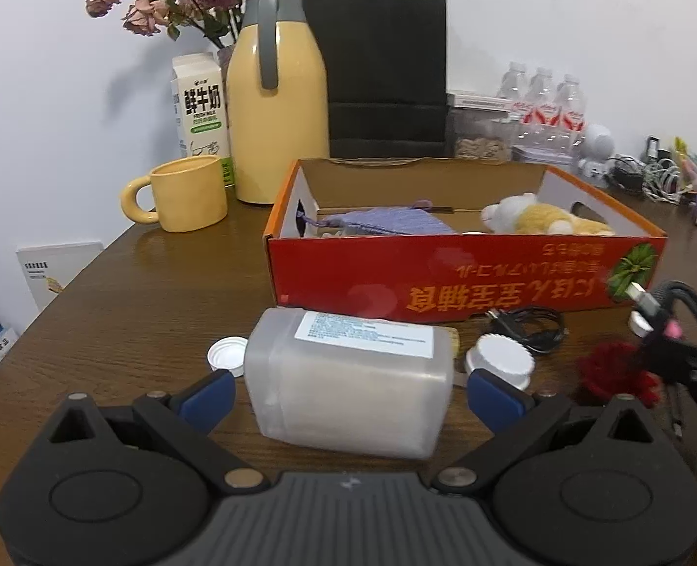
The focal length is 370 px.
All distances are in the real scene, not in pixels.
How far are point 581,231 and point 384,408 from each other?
0.735 feet

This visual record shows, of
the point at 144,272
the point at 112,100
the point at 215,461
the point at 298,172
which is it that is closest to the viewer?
the point at 215,461

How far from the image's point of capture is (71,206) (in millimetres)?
739

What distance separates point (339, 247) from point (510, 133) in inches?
18.75

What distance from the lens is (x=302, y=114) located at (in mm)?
425

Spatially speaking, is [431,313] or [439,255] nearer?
[439,255]

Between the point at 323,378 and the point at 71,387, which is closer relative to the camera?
the point at 323,378

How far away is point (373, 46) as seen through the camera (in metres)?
0.49

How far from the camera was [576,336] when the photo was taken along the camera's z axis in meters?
0.23

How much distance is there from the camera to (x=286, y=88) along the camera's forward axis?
1.304 feet

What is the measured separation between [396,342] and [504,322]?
11.8 cm

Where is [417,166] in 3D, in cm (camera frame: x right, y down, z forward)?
(8.1, -13.8, 41.1)

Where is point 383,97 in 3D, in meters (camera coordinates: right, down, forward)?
(0.055, -0.298, 0.529)

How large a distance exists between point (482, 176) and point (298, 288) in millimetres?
308

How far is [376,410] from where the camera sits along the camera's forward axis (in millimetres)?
137

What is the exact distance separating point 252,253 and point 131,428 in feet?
0.93

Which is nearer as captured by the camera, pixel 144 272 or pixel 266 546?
pixel 266 546

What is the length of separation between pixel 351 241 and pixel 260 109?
0.29 meters

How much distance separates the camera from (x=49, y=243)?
794 mm

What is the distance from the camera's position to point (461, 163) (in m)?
0.41

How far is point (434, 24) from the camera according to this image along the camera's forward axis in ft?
1.48

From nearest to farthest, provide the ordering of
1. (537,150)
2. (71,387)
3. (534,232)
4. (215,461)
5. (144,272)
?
1. (215,461)
2. (71,387)
3. (534,232)
4. (144,272)
5. (537,150)

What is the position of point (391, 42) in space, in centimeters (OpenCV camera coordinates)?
(6.7, -37.9, 48.1)
